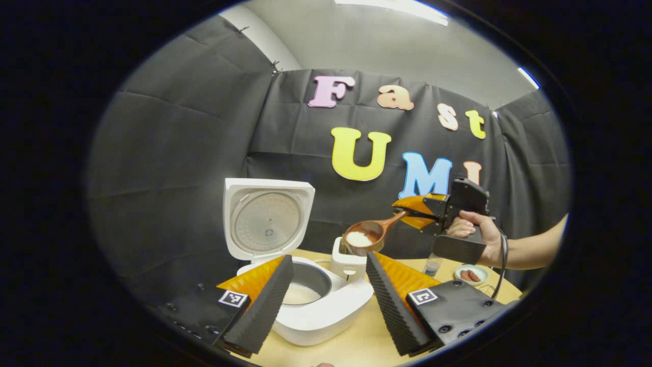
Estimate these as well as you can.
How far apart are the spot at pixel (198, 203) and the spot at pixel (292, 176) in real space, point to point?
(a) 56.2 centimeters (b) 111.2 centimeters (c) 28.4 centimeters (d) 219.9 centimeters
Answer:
(a) 56.2 centimeters
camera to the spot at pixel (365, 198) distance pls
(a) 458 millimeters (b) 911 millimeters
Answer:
(b) 911 millimeters
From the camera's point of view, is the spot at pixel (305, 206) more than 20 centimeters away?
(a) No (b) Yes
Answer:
(b) Yes
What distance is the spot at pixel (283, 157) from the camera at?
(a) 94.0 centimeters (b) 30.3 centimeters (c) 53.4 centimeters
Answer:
(a) 94.0 centimeters
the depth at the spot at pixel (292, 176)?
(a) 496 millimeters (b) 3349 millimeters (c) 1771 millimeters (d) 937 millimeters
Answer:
(d) 937 millimeters
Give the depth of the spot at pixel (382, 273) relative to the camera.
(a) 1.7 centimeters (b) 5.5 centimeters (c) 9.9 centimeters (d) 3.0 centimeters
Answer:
(c) 9.9 centimeters
